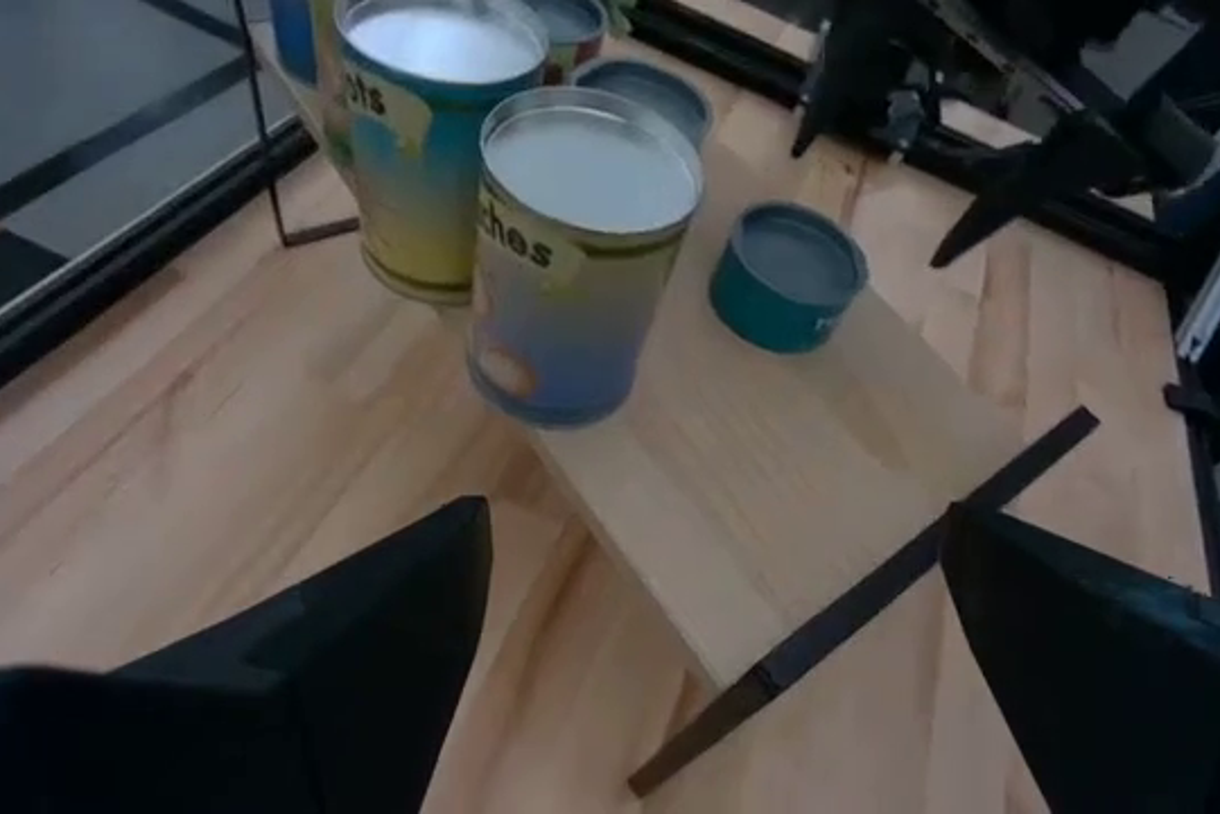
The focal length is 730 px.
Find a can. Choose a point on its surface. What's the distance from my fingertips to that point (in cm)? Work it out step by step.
Where the fingertips would meet: at (735, 542), depth ≈ 11.0 cm
Can: at (588, 161), depth ≈ 22.0 cm
Forward = object depth - fingertip depth = 22.0 - 11.0 = 11.0 cm
Right of the fingertips ≈ -3.4 cm
Down from the fingertips ≈ -9.5 cm
Total distance = sqrt(forward^2 + right^2 + down^2) = sqrt(11.0^2 + (-3.4)^2 + (-9.5)^2) = 14.9 cm
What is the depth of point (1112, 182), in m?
0.28
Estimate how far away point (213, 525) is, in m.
0.36
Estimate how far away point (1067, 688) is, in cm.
8.0
